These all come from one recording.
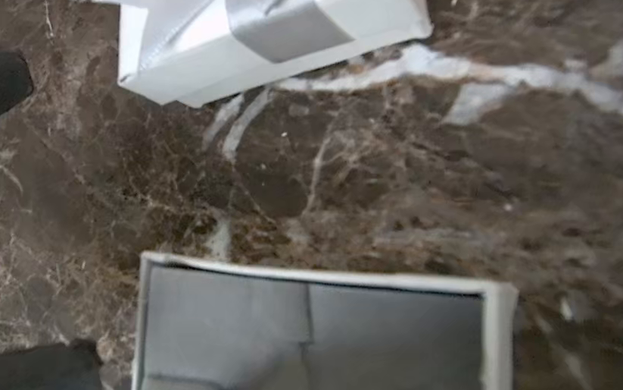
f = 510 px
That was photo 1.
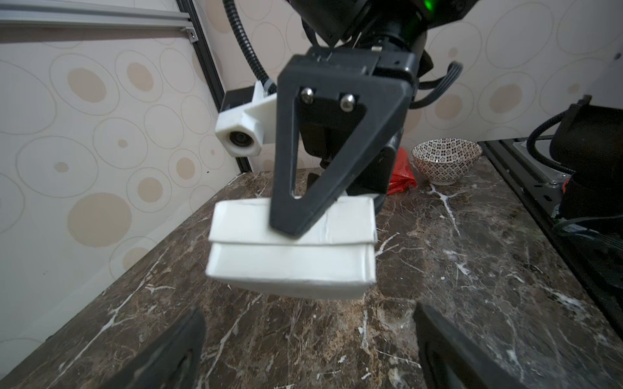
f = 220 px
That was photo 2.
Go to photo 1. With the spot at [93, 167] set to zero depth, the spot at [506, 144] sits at -54 mm.
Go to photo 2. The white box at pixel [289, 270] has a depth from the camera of 93 mm.
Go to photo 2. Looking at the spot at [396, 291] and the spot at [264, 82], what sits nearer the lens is the spot at [264, 82].
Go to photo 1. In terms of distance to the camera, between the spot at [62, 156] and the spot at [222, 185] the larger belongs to the spot at [62, 156].
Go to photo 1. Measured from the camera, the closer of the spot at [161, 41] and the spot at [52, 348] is the spot at [52, 348].
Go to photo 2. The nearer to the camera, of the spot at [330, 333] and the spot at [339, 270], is the spot at [339, 270].
